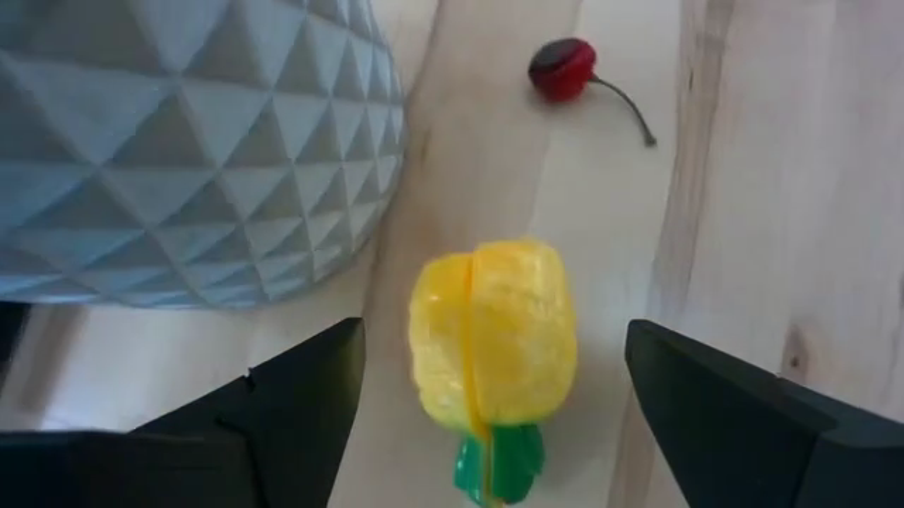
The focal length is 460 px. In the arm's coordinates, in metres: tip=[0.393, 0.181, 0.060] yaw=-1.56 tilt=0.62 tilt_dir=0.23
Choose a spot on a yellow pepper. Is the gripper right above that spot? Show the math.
Yellow pepper: at (492, 346)
Spot straight below the gripper: (499, 339)
Gap right in the image ≈ -0.002 m
Gap up in the image ≈ -0.002 m
Image right, in the arm's axes = (cos(yaw), sin(yaw)) = (cos(-1.56), sin(-1.56)) = (0.011, -1.000)
Image up, in the arm's axes = (-sin(yaw), cos(yaw)) = (1.000, 0.011)
Move = gap right * image right + gap up * image up = -0.002 * (0.011, -1.000) + (-0.002) * (1.000, 0.011) = (-0.002, 0.002) m
New position = tip + move = (0.393, 0.181) + (-0.002, 0.002) = (0.391, 0.183) m
Distance to move = sqrt((-0.002)^2 + 0.002^2) = 0.003 m
Lined up (within 0.02 m)? 0.003 < 0.02, so yes
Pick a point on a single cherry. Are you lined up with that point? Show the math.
Single cherry: at (564, 69)
Spot straight below the gripper: (499, 339)
Gap right in the image ≈ 0.023 m
Gap up in the image ≈ 0.092 m
Image right, in the arm's axes = (cos(yaw), sin(yaw)) = (cos(-1.56), sin(-1.56)) = (0.011, -1.000)
Image up, in the arm's axes = (-sin(yaw), cos(yaw)) = (1.000, 0.011)
Move = gap right * image right + gap up * image up = 0.023 * (0.011, -1.000) + 0.092 * (1.000, 0.011) = (0.092, -0.022) m
New position = tip + move = (0.393, 0.181) + (0.092, -0.022) = (0.485, 0.159) m
Distance to move = sqrt(0.092^2 + (-0.022)^2) = 0.095 m
Lined up (within 0.02 m)? 0.095 >= 0.02, so no
